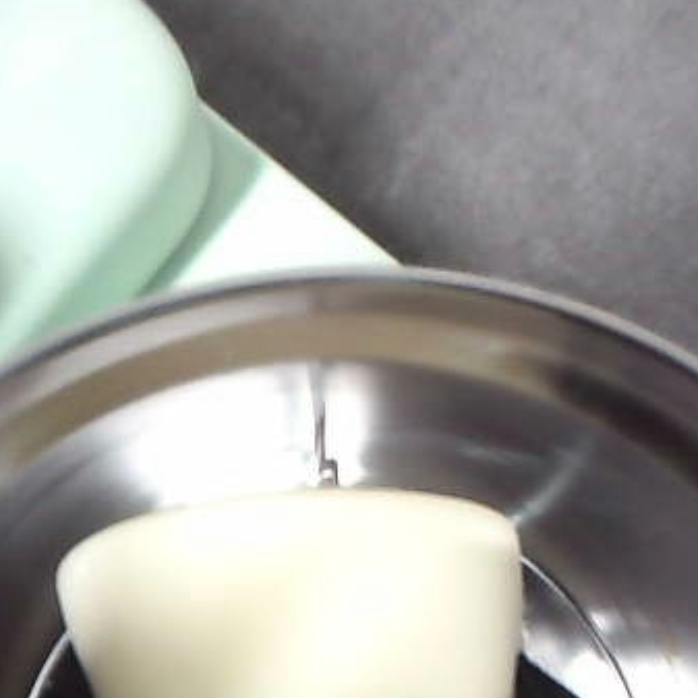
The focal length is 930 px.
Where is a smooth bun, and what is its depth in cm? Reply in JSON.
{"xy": [295, 655], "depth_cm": 10.1}
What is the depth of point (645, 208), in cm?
25.8
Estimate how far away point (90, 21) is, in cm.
17.0
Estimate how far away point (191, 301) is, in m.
0.103
